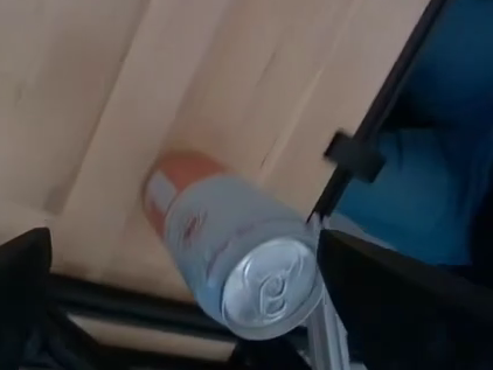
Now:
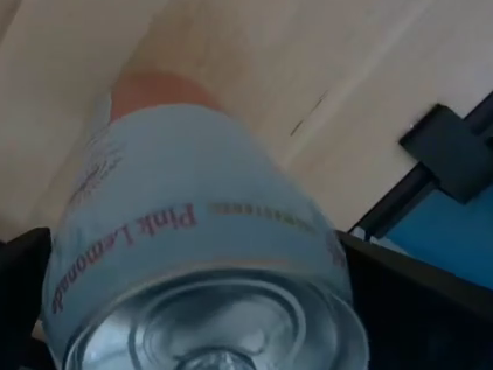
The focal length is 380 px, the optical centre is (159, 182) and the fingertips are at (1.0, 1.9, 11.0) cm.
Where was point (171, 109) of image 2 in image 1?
[210, 181]
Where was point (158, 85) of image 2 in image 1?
[187, 164]
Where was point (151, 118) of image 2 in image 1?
[204, 189]
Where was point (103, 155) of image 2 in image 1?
[195, 211]
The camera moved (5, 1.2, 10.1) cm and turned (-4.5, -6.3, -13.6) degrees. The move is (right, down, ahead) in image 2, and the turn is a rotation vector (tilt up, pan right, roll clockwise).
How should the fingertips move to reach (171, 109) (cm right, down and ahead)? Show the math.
Same point in image 1: (210, 181)
Lens distortion: small
Corrected for the turn = (210, 181) rotated by (4.5, 6.3, 13.6) degrees = (255, 168)
Shift in x = 255 - 171 = 84 px
Pixels from centre = 255 - 159 = 96 px
Depth = (focal length * move right - pixels from centre * move ahead) / shift = (380 * 5 - 96 * 10.1) / 84 = (1900 - 969.6) / 84 = 930.4 / 84 = 11.1 cm
Right of the camera = (x - centre x) * depth / focal length = (171 - 159) * 11.1 / 380 = 0.4 cm
Down from the camera = (y - centre y) * depth / focal length = (109 - 182) * 11.1 / 380 = -2.1 cm
From the fingertips = (right, down, depth) - fingertips = (0.4, -2.1, 11.1) - (1.0, 1.9, 11.0) = (-0.6, -4.0, 0.1) cm
Between the fingers? no
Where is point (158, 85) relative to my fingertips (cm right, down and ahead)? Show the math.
Same point in image 1: (187, 164)
Lens distortion: small
Corrected for the turn = (187, 164) rotated by (4.5, 6.3, 13.6) degrees = (237, 146)
Shift in x = 237 - 158 = 79 px
Pixels from centre = 237 - 159 = 78 px
Depth = (focal length * move right - pixels from centre * move ahead) / shift = (380 * 5 - 78 * 10.1) / 79 = (1900 - 787.8) / 79 = 1112.2 / 79 = 14.1 cm
Right of the camera = (x - centre x) * depth / focal length = (158 - 159) * 14.1 / 380 = 0.0 cm
Down from the camera = (y - centre y) * depth / focal length = (85 - 182) * 14.1 / 380 = -3.6 cm
From the fingertips = (right, down, depth) - fingertips = (0.0, -3.6, 14.1) - (1.0, 1.9, 11.0) = (-1.0, -5.5, 3.1) cm
Between the fingers? no
